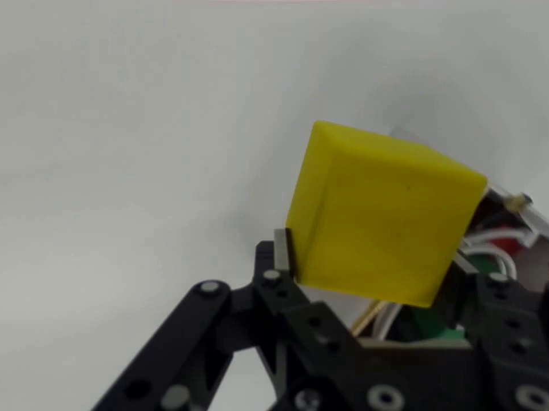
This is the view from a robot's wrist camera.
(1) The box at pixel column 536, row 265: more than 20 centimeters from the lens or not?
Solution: yep
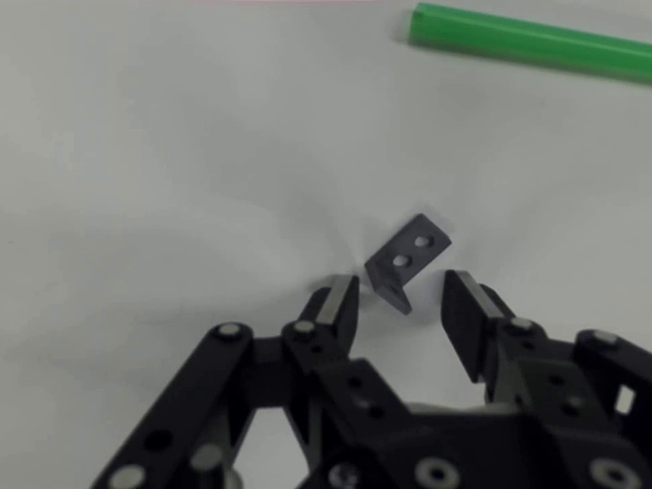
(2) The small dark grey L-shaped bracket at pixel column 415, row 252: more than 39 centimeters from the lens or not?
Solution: nope
